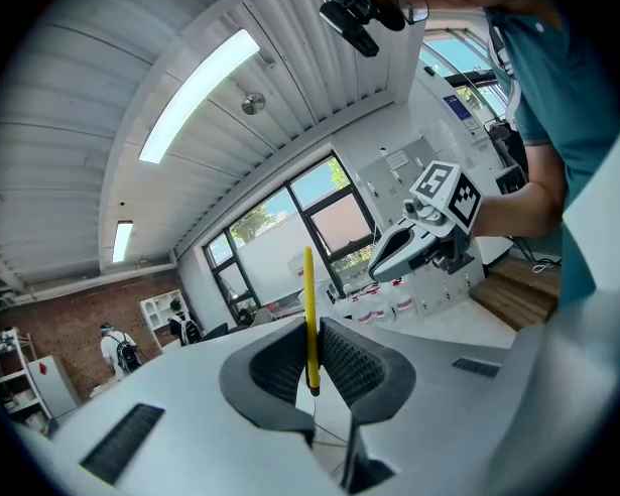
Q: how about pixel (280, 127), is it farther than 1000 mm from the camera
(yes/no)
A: yes
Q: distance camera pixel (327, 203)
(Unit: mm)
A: 2608
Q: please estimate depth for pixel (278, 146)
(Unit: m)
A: 2.199
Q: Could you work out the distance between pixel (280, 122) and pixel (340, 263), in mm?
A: 2402
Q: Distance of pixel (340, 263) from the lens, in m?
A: 2.644
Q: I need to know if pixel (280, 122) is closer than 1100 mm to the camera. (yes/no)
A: no
